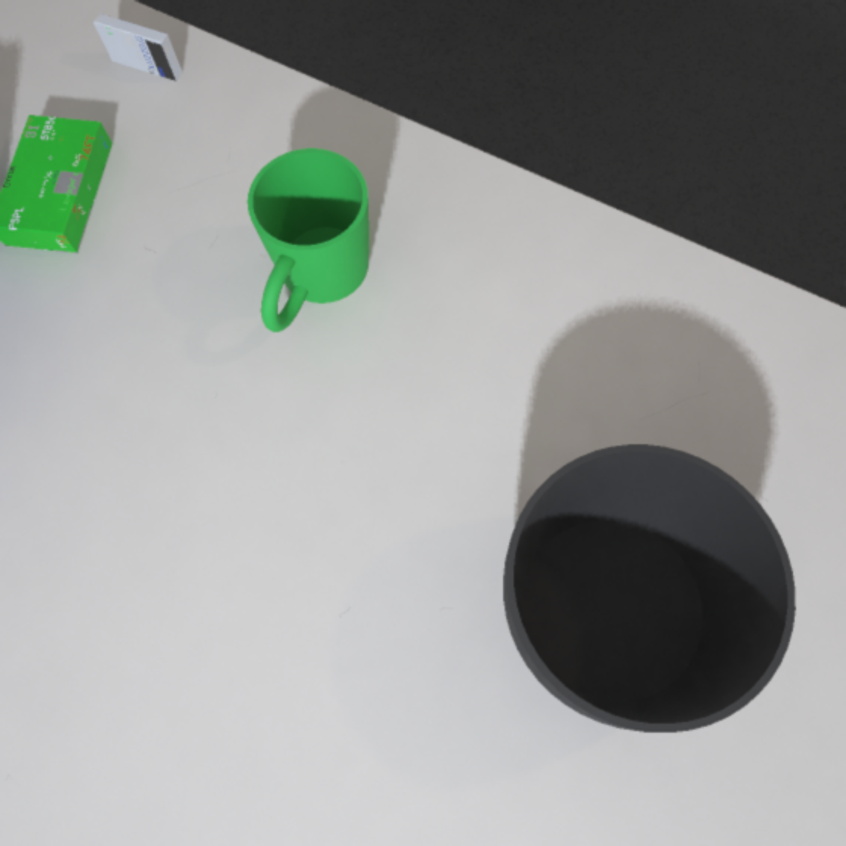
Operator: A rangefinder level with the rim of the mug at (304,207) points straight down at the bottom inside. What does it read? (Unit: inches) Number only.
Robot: 2.9
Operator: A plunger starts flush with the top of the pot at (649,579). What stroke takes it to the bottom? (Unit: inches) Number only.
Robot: 3.7
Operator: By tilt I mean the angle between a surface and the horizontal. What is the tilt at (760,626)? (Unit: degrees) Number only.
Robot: 87
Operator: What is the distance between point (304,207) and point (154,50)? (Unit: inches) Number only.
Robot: 7.0
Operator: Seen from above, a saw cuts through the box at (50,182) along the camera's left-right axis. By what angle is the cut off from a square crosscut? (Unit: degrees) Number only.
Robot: 11
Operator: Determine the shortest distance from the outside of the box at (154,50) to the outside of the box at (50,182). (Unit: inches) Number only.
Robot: 2.7
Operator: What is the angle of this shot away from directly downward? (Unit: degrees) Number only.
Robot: 20
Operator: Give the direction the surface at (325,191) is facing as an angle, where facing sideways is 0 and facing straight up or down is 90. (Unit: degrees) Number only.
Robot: 4
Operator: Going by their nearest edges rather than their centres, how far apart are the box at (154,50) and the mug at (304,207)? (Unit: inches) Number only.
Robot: 6.5
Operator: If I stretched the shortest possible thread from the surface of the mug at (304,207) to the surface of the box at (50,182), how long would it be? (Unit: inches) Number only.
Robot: 5.5
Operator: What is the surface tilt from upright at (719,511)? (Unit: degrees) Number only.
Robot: 4
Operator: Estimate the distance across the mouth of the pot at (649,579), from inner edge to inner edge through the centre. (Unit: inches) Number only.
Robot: 5.1
